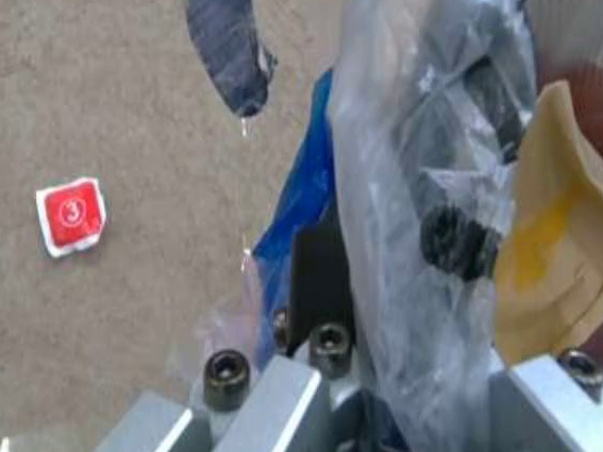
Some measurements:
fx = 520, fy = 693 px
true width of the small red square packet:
50 mm.
